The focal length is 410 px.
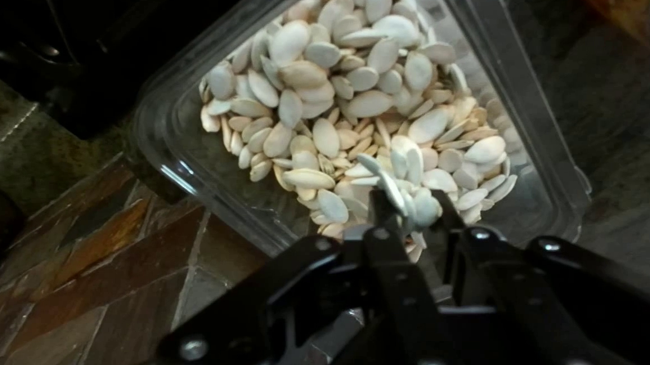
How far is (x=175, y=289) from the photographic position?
213 millimetres

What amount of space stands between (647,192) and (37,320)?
43.4cm

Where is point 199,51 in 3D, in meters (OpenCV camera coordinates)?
(-0.042, -0.043, 0.136)

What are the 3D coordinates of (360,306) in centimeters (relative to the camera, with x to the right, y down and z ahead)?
(1.1, 3.8, 12.5)

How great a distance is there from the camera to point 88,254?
12.71 inches

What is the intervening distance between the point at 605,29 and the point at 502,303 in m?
0.179

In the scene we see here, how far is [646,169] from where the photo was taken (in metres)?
0.258

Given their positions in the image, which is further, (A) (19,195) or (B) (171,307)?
(A) (19,195)

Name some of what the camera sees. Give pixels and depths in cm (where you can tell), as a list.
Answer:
- popcorn (316, 89): 17.3 cm
- transparent bowl (178, 180)

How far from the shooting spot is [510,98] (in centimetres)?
15.2

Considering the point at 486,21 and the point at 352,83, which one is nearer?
the point at 486,21

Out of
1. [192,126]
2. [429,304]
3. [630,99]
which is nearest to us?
[429,304]

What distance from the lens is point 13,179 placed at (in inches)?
20.01

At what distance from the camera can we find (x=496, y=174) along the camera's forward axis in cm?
21.2

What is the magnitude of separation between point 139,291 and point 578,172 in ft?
0.761

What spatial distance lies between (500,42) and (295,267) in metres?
0.101

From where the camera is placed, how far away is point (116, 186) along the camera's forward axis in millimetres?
392

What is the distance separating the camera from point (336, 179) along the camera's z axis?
0.203 m
